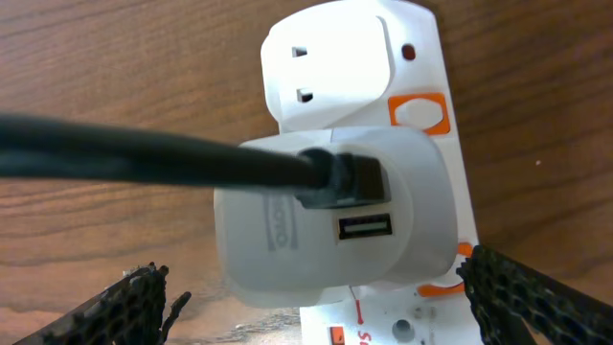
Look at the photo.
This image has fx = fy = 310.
Starting from the current fingertip position, how should the arm move in the gripper frame to reach the white adapter near column 299, row 253?
Left by 0.001 m; up by 0.019 m; back by 0.008 m
